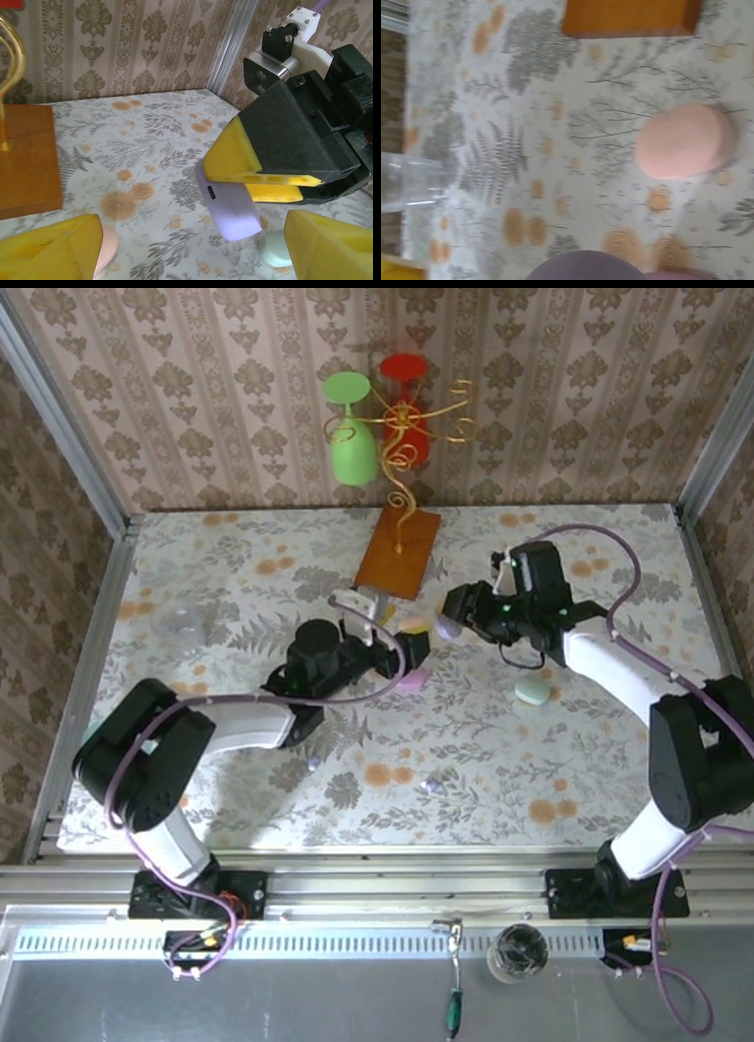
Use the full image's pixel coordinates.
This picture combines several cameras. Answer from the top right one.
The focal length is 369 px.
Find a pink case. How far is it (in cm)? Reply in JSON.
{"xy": [686, 140], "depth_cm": 20.9}
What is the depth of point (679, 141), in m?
0.21
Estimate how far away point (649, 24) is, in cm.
24.3
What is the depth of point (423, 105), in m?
0.59
